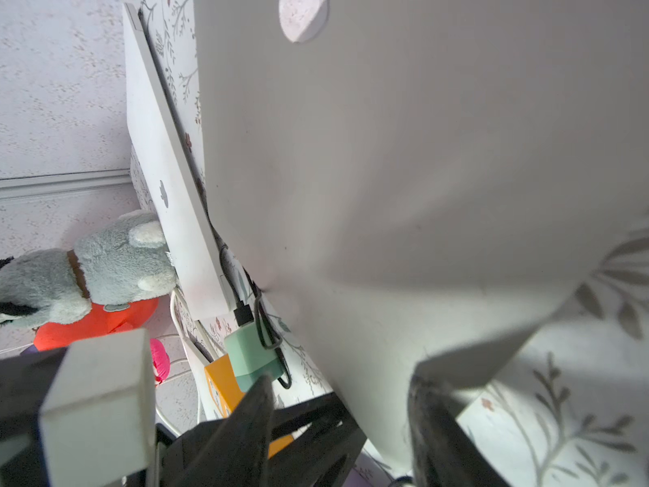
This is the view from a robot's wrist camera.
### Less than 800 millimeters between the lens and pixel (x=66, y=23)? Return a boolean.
true

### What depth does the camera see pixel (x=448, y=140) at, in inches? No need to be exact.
roughly 3 inches

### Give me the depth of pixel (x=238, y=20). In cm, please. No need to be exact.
roughly 13 centimeters

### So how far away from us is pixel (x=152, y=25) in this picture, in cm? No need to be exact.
roughly 27 centimeters

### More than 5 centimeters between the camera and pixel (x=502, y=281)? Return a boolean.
true

